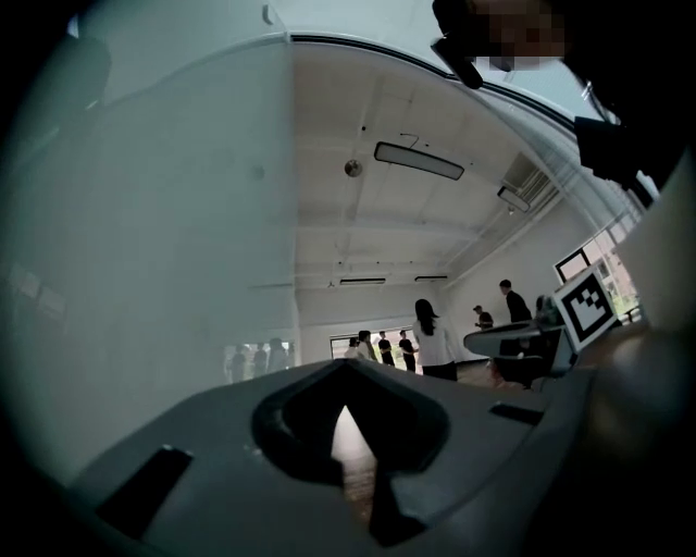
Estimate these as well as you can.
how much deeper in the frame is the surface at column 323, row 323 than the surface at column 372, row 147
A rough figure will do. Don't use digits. Two hundred eighty-two centimetres.
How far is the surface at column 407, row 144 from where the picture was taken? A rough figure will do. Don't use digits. One hundred ninety-nine centimetres.
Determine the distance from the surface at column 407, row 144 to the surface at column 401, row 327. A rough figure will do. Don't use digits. Four hundred ninety-eight centimetres.
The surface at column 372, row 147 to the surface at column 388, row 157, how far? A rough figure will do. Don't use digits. Eighty-seven centimetres.
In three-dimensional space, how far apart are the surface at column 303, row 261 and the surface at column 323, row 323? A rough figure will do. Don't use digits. One hundred ninety-seven centimetres.
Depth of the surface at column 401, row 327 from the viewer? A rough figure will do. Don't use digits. Five hundred twenty-three centimetres.
